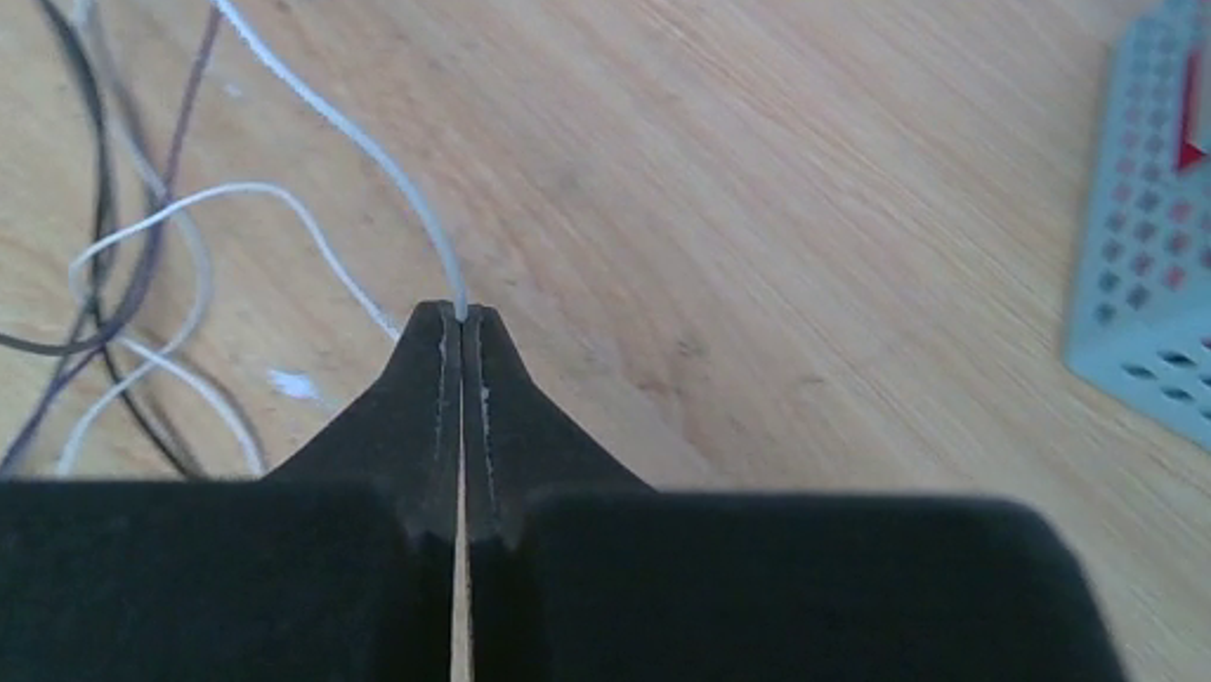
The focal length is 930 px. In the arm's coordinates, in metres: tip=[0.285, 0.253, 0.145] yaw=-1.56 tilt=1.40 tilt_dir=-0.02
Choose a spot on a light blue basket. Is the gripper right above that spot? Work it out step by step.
Light blue basket: at (1153, 333)
Spot straight below the gripper: (389, 513)
Gap right in the image ≈ 0.247 m
Gap up in the image ≈ 0.058 m
Image right, in the arm's axes = (cos(yaw), sin(yaw)) = (cos(-1.56), sin(-1.56)) = (0.011, -1.000)
Image up, in the arm's axes = (-sin(yaw), cos(yaw)) = (1.000, 0.011)
Move = gap right × image right + gap up × image up = 0.247 × (0.011, -1.000) + 0.058 × (1.000, 0.011) = (0.061, -0.246) m
New position = tip + move = (0.285, 0.253) + (0.061, -0.246) = (0.346, 0.007) m
Length of the move = √(0.061² + (-0.246)²) = 0.253 m
Lined up (within 0.02 m)? 0.253 ≥ 0.02, so no
